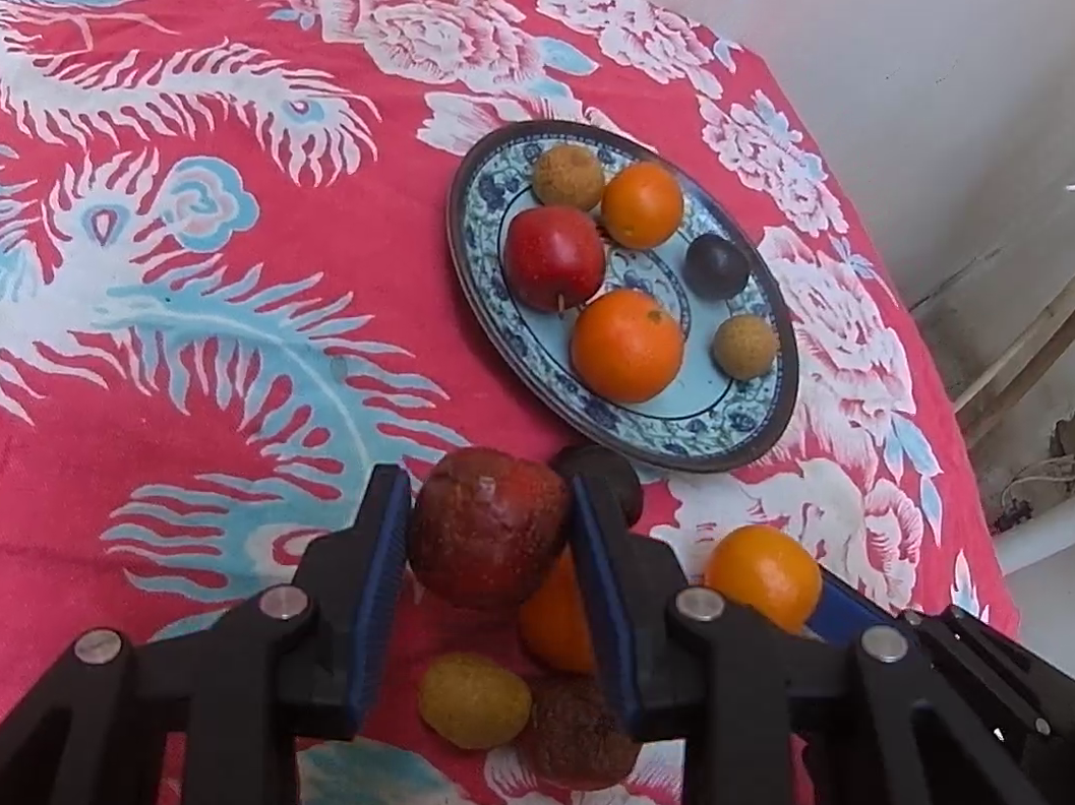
The red cloth @ [111, 269] and the red apple @ [551, 247] are 4.9 in apart.
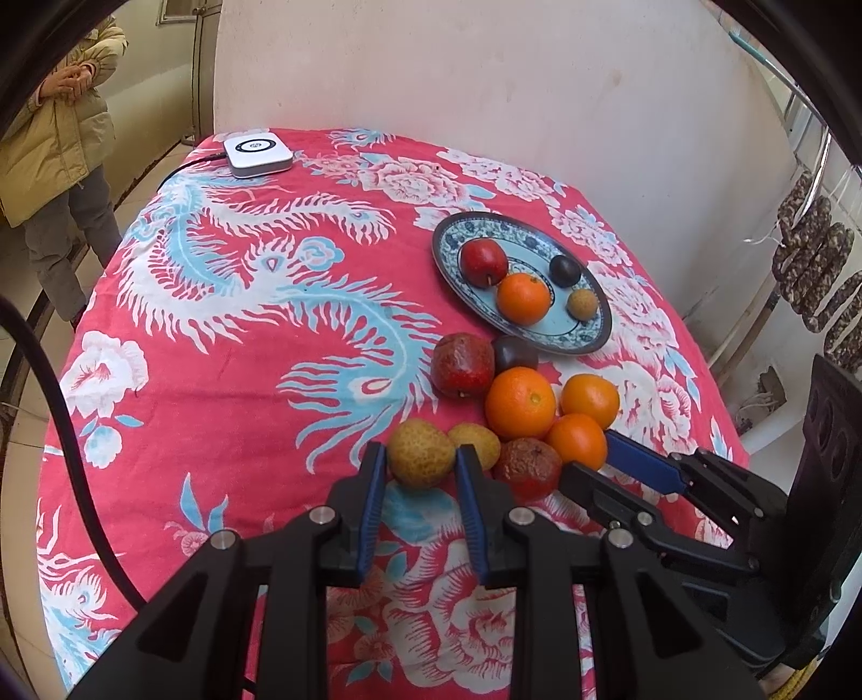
The brown-yellow round fruit @ [420, 453] and the red apple @ [483, 261] are 5.2 in apart.
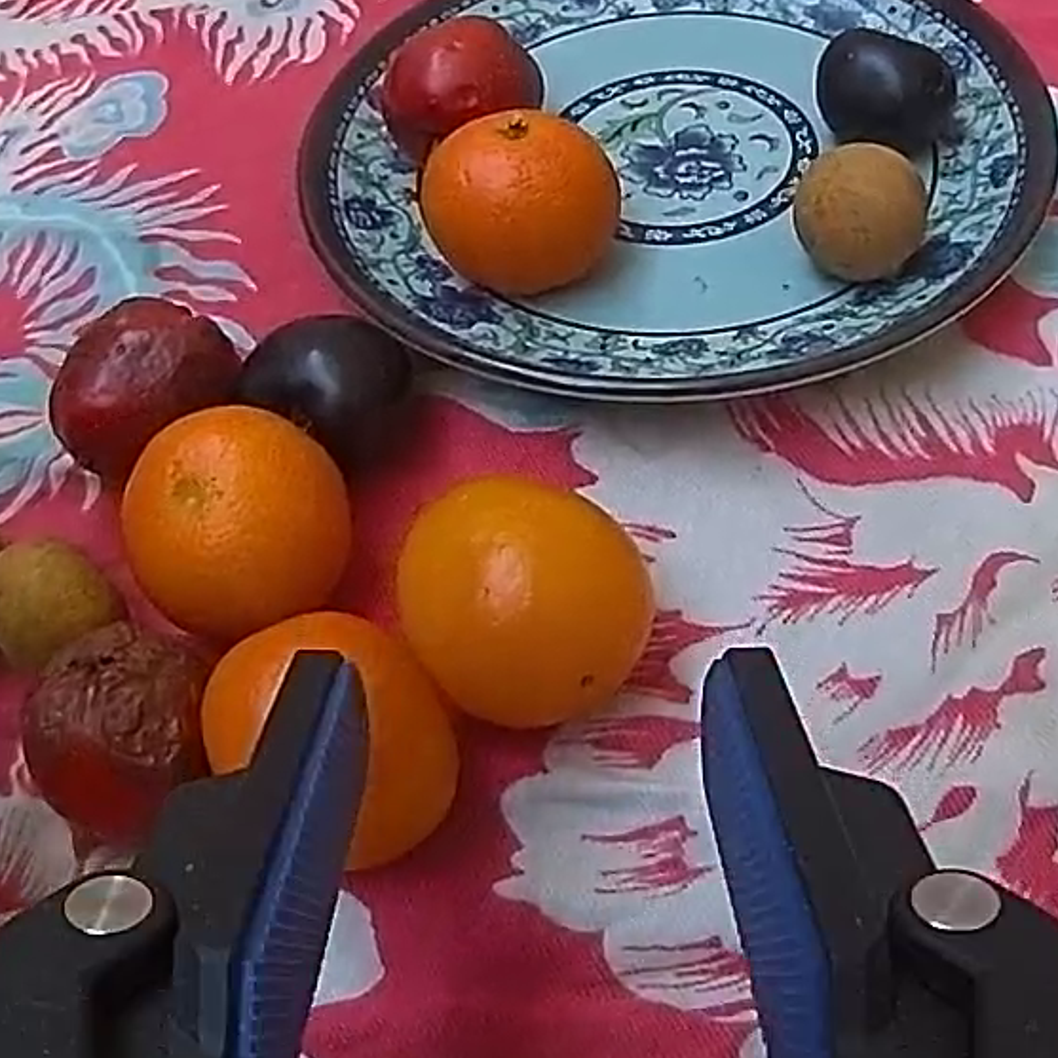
The small yellow-brown fruit @ [859, 215] and the blue-patterned plate @ [680, 44] are 3.4 in apart.
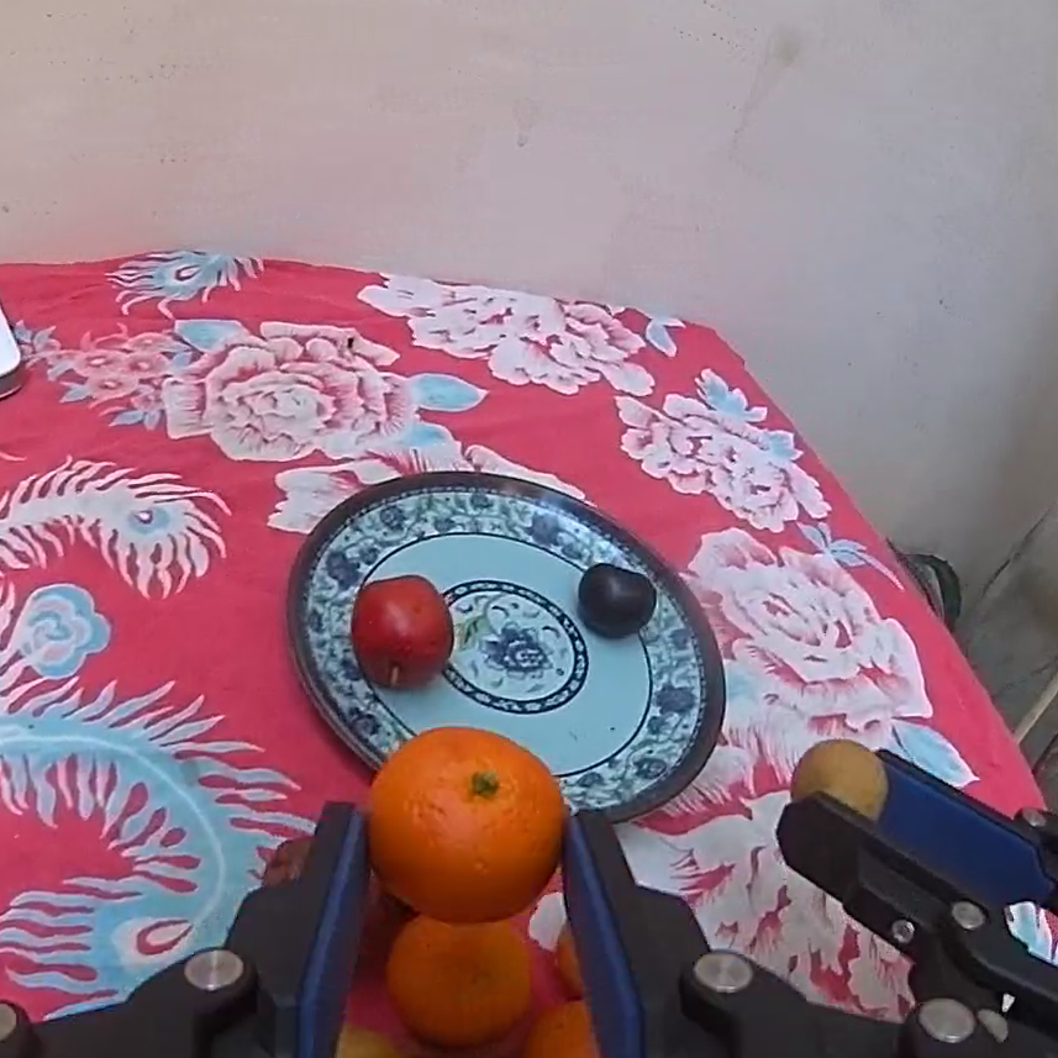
The red apple @ [404, 632] and the orange @ [466, 816] are 4.2 in apart.
